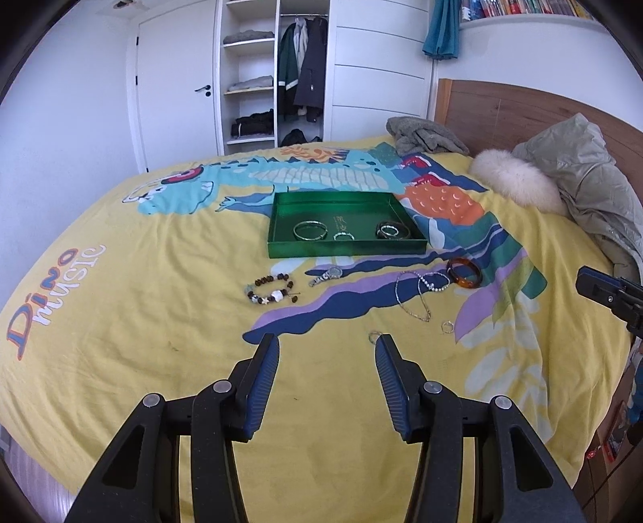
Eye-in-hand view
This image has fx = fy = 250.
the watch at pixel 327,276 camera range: 40cm.
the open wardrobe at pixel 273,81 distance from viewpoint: 128cm.
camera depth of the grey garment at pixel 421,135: 82cm.
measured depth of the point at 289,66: 121cm.
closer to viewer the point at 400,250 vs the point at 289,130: The point at 400,250.
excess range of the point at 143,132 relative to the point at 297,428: 139cm.
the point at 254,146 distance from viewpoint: 164cm.
